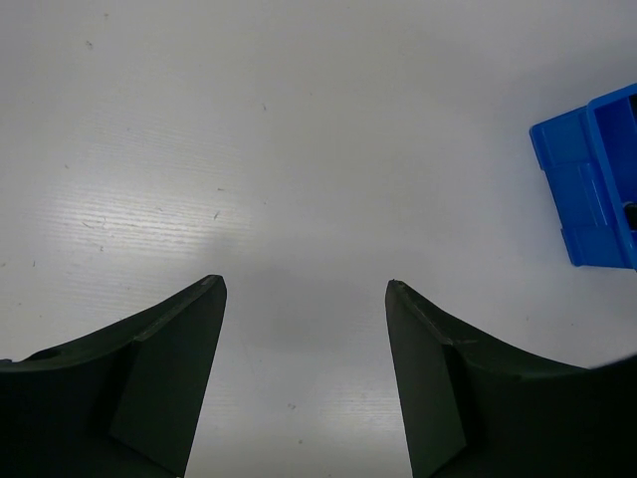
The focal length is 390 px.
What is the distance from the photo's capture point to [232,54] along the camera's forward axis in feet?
1.286

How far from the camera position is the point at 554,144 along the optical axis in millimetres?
451

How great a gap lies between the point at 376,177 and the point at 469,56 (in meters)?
0.192

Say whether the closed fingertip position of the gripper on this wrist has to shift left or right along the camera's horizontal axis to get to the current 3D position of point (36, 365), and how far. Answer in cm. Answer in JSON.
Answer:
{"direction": "left", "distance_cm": 4.1}

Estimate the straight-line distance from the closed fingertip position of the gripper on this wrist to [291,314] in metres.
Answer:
0.264

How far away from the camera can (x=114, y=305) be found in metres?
0.364

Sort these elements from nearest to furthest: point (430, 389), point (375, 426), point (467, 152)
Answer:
point (430, 389) → point (375, 426) → point (467, 152)

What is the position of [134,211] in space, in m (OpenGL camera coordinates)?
(-0.174, 0.029, -0.369)

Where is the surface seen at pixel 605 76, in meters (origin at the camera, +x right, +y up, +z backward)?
(0.382, 0.221, -0.514)

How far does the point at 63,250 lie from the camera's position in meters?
0.353

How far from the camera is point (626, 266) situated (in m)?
0.415

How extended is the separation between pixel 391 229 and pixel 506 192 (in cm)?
15.9

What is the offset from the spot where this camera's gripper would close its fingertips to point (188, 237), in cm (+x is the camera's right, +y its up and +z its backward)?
(-12.1, 2.2, -23.2)

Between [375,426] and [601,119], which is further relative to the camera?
[601,119]

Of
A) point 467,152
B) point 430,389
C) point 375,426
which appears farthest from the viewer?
point 467,152

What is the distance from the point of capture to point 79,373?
0.205ft

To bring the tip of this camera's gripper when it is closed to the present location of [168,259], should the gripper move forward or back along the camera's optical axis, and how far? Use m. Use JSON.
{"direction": "forward", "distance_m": 0.227}

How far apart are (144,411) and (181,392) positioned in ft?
0.074

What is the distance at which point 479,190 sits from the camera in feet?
1.523

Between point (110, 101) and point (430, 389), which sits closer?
point (430, 389)

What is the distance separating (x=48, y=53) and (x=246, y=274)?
0.888 feet

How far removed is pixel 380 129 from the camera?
0.432 metres

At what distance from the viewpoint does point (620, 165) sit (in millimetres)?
474

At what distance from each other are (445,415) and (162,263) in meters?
0.345

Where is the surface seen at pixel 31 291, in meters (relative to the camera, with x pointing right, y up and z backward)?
(-0.258, -0.044, -0.347)

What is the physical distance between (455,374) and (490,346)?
0.015 meters

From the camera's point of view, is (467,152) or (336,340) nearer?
(336,340)
